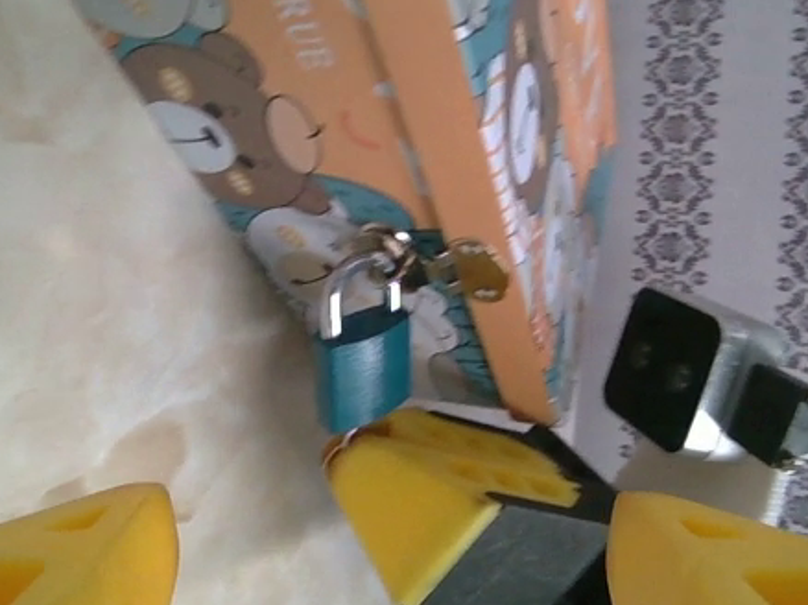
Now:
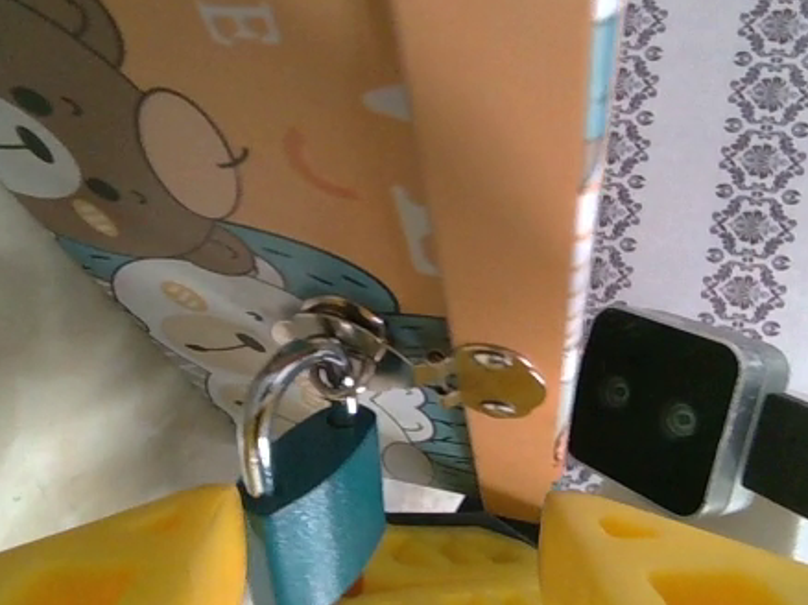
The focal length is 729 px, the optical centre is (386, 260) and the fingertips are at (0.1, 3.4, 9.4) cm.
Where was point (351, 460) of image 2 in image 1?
[390, 331]
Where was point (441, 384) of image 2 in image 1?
[448, 276]
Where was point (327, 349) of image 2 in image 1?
[377, 256]
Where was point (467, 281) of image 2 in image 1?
[446, 188]
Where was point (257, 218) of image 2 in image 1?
[329, 168]
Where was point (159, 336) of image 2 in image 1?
[274, 275]
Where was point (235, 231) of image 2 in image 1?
[318, 180]
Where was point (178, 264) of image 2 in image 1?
[286, 211]
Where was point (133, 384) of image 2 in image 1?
[256, 320]
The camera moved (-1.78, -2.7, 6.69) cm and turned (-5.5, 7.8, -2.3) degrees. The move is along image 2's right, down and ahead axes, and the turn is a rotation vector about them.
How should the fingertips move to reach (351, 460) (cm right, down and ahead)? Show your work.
In image 1: (390, 331)
Lens distortion: small
With the camera's turn undone = (390, 331) rotated by (5.5, -7.8, 2.3) degrees = (289, 259)
Shift in y = 259 - 460 = -201 px
Pixels from centre = 259 - 260 = -1 px
Depth = (focal length × move down - pixels from centre × move ahead) / shift = (729 × (-2.7) - (-1) × 6.69) / (-201) = (-1968.3 - (-6.69)) / (-201) = -1961.61 / (-201) = 9.8 cm
Right of the camera = (x - centre x) × depth / focal length = (351 - 386) × 9.8 / 729 = -0.5 cm
Down from the camera = (y - centre y) × depth / focal length = (460 - 260) × 9.8 / 729 = 2.7 cm
From the fingertips = (right, down, depth) - fingertips = (-0.5, 2.7, 9.8) - (0.1, 3.4, 9.4) = (-0.6, -0.7, 0.4) cm
Is that point where the fingertips would close? maybe
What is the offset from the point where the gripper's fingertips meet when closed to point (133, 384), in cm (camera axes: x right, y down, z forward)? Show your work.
In image 1: (256, 320)
Lens distortion: small
With the camera's turn undone = (256, 320) rotated by (5.5, -7.8, 2.3) degrees = (150, 243)
Shift in y = 243 - 384 = -141 px
Pixels from centre = 243 - 260 = -17 px
Depth = (focal length × move down - pixels from centre × move ahead) / shift = (729 × (-2.7) - (-17) × 6.69) / (-141) = (-1968.3 - (-113.73)) / (-141) = -1854.57 / (-141) = 13.2 cm
Right of the camera = (x - centre x) × depth / focal length = (133 - 386) × 13.2 / 729 = -4.6 cm
Down from the camera = (y - centre y) × depth / focal length = (384 - 260) × 13.2 / 729 = 2.2 cm
From the fingertips = (right, down, depth) - fingertips = (-4.6, 2.2, 13.2) - (0.1, 3.4, 9.4) = (-4.7, -1.2, 3.8) cm
Is that point where the fingertips would close? no
